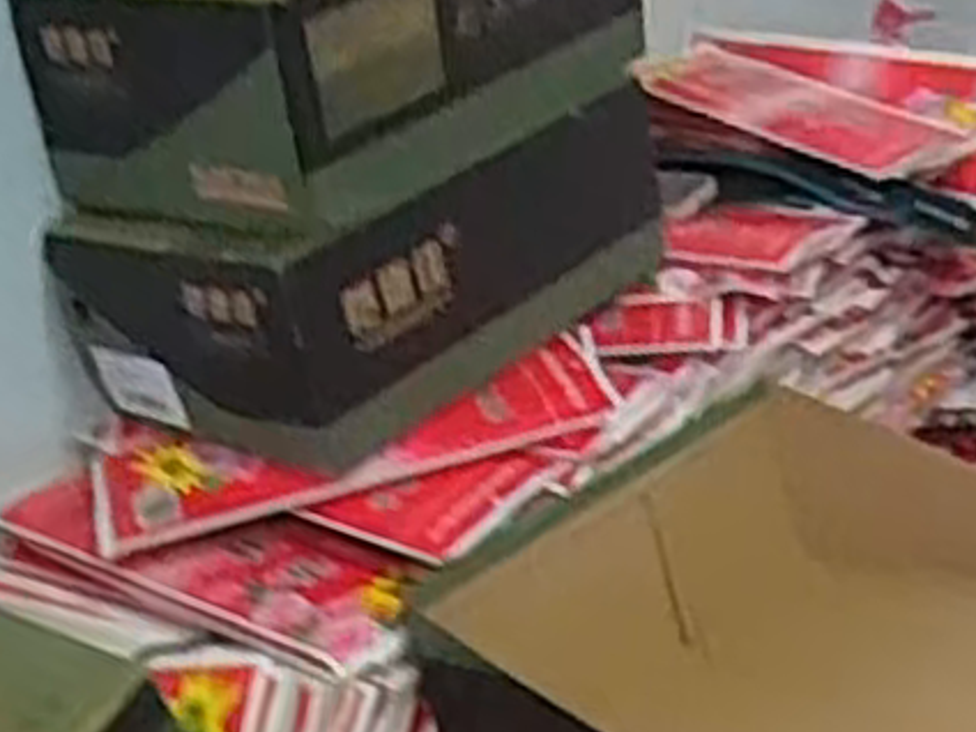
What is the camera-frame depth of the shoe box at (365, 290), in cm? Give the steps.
Edge pixels: (75, 357), (662, 220)
Actual span parallel to the image plane ~ 36.9 cm
Apparent span = sqrt((662 - 75)**2 + (357 - 220)**2) = 603 px
Focal length ~ 1670 px
Depth = focal length * actual span / apparent span = 1670 * 36.9 / 603 = 102.2 cm
